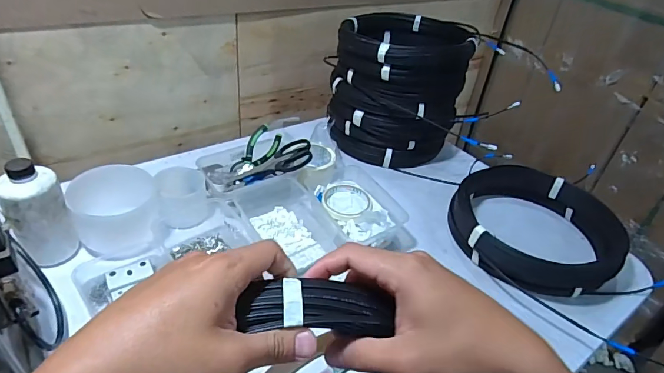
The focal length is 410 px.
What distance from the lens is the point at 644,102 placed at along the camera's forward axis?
113.3 cm

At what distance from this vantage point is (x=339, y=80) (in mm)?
879

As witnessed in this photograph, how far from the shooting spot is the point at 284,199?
0.752 meters

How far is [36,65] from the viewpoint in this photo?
72.9 centimetres

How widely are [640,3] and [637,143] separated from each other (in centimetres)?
37.7

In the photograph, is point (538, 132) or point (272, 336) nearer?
point (272, 336)

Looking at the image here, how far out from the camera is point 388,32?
3.153 feet

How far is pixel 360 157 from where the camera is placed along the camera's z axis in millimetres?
916

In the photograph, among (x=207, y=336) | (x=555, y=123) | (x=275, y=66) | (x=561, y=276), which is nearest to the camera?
(x=207, y=336)

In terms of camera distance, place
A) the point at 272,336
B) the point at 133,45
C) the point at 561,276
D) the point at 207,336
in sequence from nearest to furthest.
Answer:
1. the point at 207,336
2. the point at 272,336
3. the point at 561,276
4. the point at 133,45

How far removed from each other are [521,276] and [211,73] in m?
0.767

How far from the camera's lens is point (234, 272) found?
0.252 m

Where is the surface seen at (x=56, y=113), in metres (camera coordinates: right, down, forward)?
(-0.527, -0.139, 0.787)

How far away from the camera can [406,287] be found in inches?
10.57

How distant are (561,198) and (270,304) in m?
0.720

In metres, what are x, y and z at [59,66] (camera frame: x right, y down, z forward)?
(-0.497, -0.218, 0.748)

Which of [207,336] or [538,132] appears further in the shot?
[538,132]

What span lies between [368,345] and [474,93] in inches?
58.74

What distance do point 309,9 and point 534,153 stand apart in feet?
3.118

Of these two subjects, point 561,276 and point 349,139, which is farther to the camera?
point 349,139

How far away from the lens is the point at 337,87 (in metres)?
0.879

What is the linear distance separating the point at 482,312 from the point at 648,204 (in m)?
1.240

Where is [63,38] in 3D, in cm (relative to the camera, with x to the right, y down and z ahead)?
(-48.0, -26.4, 73.4)
